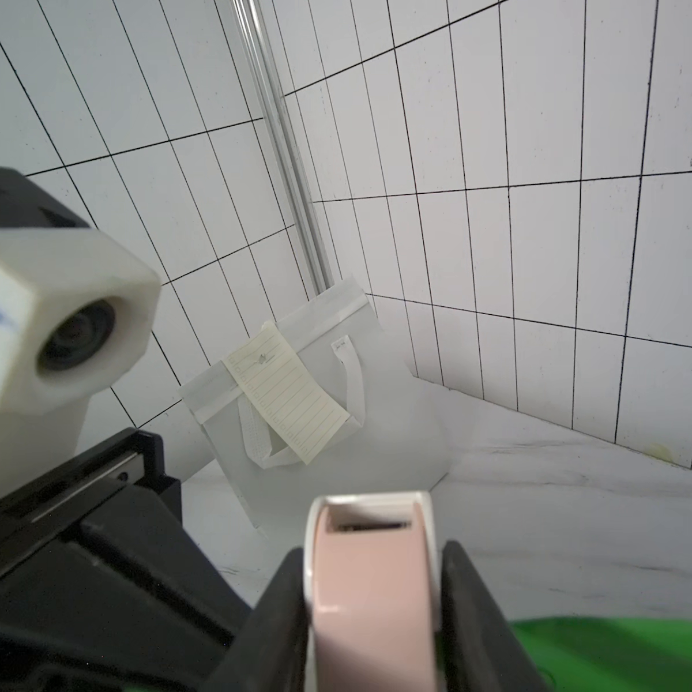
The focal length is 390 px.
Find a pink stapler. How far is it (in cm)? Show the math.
Position in the image: (371, 574)
Edge pixels: (303, 593), (440, 591)
Apparent size = sqrt((440 - 303)^2 + (593 - 591)^2) = 137 px
Actual size: about 2.8 cm
Depth = focal length * actual size / apparent size = 390 * 2.8 / 137 = 8.0 cm
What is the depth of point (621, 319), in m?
0.426
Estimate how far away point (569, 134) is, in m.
0.384
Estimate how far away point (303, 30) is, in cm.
55.7
